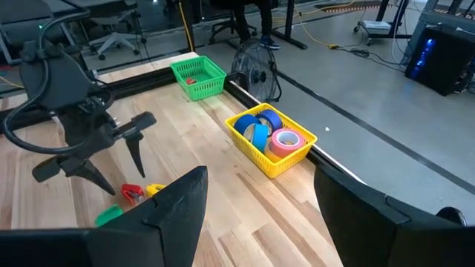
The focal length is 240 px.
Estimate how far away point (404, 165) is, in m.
1.609
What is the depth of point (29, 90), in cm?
27.1
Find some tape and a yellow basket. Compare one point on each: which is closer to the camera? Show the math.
Tape: at (269, 118), depth ≈ 48.9 cm
Yellow basket: at (272, 169), depth ≈ 41.4 cm
Compare the depths: 41.4 < 48.9
Answer: yellow basket
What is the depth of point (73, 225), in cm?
37.6
